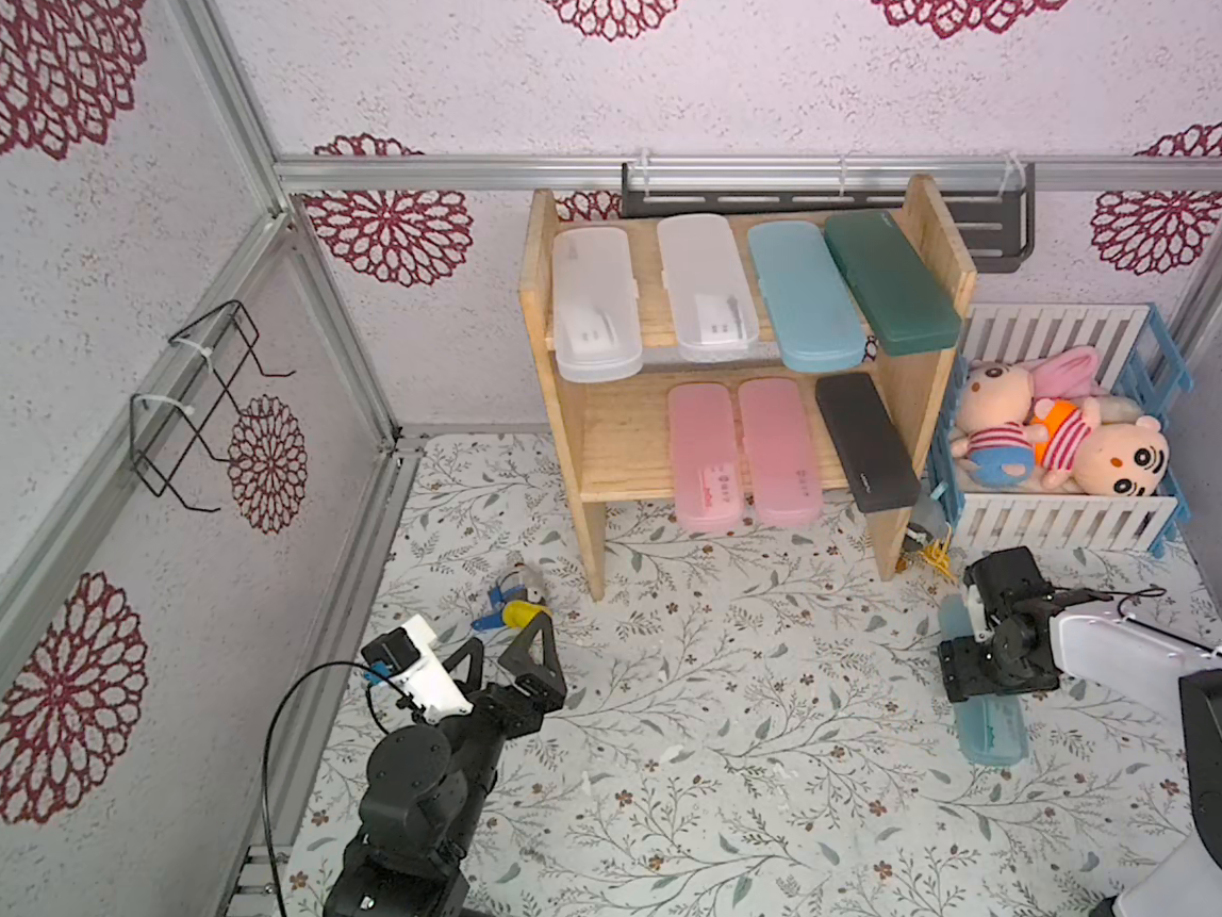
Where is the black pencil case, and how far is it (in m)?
(878, 470), 0.889 m
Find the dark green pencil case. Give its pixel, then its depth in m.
(907, 312), 0.720 m
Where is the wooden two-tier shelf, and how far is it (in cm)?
(927, 217), 78.5 cm
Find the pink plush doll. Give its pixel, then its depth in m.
(1001, 432), 1.056 m
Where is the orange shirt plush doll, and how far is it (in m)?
(1074, 448), 1.052 m
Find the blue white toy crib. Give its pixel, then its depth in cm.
(1142, 364), 117.8 cm
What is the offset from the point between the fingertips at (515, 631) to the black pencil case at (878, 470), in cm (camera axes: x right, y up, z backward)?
37.0, 15.8, -13.9
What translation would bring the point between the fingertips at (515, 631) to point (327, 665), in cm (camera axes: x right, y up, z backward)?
-8.0, 0.8, 19.5
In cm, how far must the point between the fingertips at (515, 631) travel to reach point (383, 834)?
23.2
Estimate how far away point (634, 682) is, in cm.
96.8
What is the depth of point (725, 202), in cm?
97.6
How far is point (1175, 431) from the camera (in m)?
1.20
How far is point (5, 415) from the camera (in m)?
0.62
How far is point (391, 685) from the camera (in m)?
0.62
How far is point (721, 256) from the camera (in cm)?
77.8
